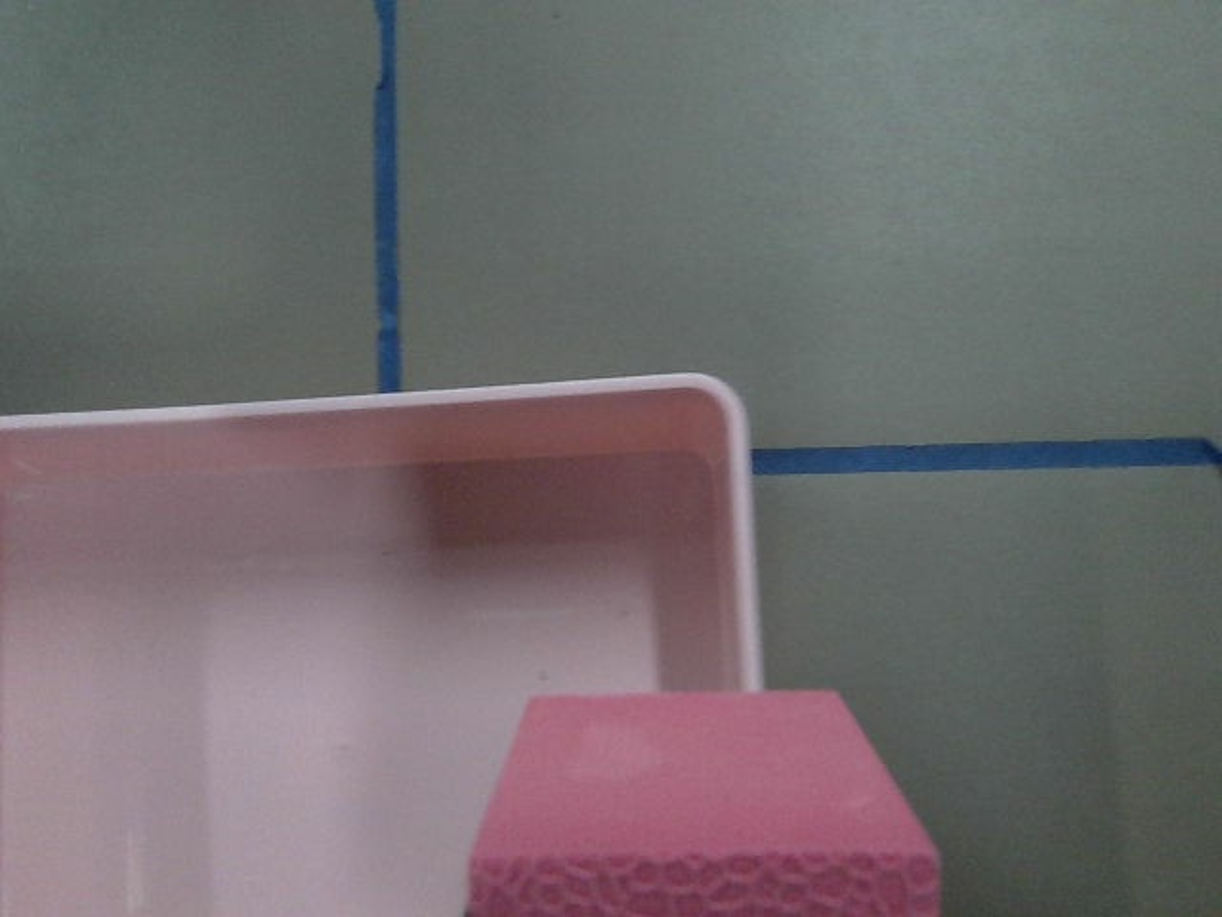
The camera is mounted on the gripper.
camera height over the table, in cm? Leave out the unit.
34.3
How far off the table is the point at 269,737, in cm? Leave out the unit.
0.0
